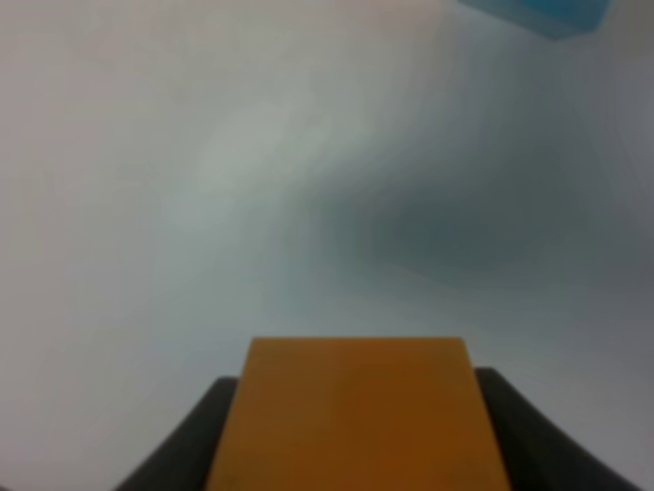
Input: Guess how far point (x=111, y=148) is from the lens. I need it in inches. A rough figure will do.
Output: The depth is 9 in.
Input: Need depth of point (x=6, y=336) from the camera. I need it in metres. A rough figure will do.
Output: Its depth is about 0.26 m.
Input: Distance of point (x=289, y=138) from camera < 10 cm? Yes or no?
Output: No.
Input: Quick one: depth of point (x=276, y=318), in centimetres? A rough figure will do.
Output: Approximately 25 cm.
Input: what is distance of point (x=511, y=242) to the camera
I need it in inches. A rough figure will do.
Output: Roughly 9 in.
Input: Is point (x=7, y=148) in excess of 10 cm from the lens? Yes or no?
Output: Yes.
